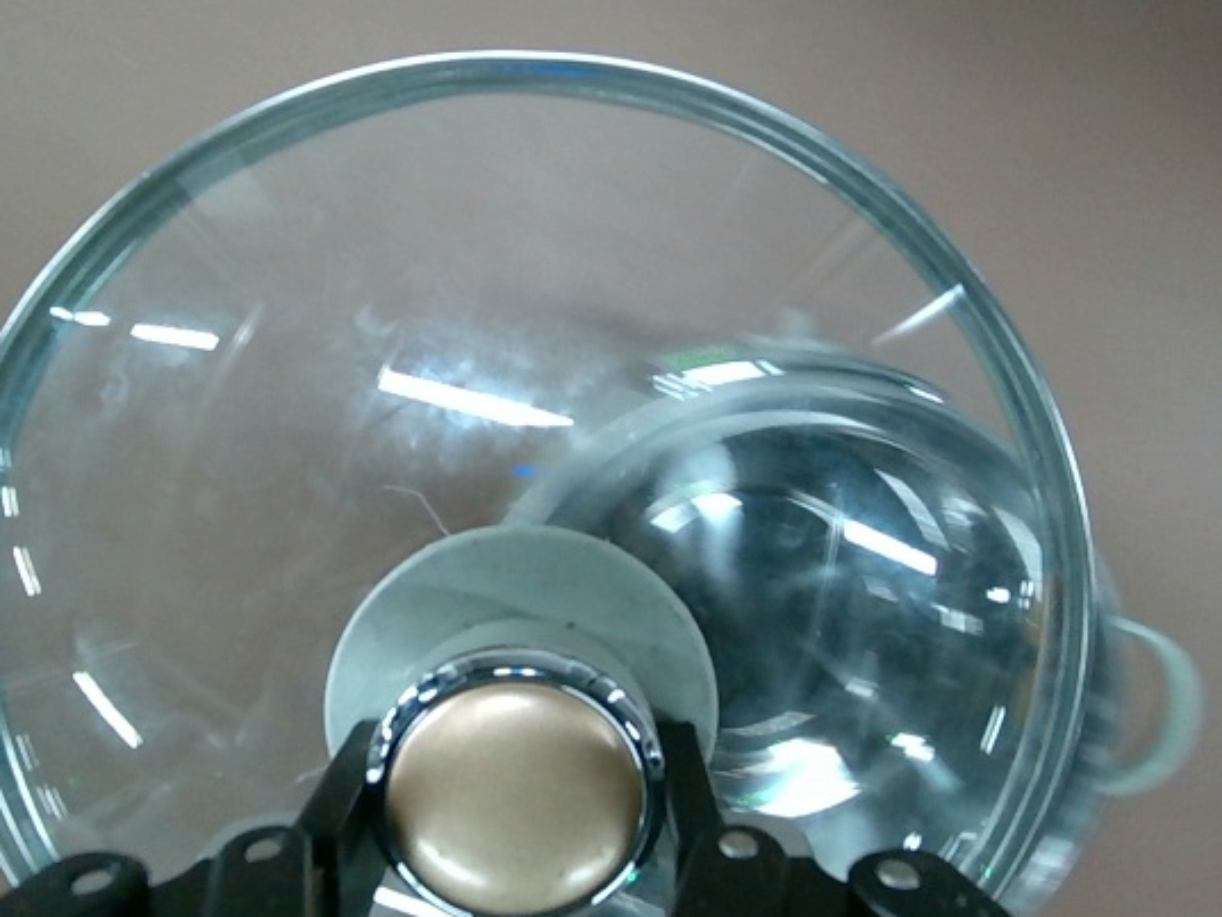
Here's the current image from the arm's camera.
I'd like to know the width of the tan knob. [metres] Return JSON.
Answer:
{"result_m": 0.039}
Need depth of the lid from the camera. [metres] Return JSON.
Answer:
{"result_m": 0.253}
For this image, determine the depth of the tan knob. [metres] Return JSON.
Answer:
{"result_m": 0.132}
